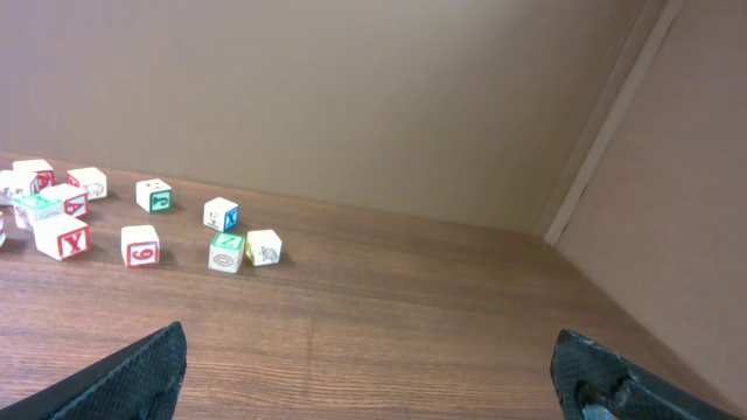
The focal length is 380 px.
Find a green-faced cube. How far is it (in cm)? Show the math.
Position in the image: (227, 246)
Opposite edges: (222, 271), (230, 234)
Span in pixels = √((230 − 222)² + (271 − 234)²) = 38 px
True span ≈ 4.0 cm
Depth = focal length × true span ÷ span in pixels = 380 × 4.0 ÷ 38 = 40.0 cm
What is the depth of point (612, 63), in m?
0.63
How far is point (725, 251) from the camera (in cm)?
47.1
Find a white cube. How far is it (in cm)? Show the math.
Position in the image: (61, 231)
Opposite edges: (56, 216), (68, 256)
Span in pixels = √((68 − 56)² + (256 − 216)²) = 42 px
True span ≈ 4.2 cm
Depth = focal length × true span ÷ span in pixels = 380 × 4.2 ÷ 42 = 38.0 cm
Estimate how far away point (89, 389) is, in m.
0.06
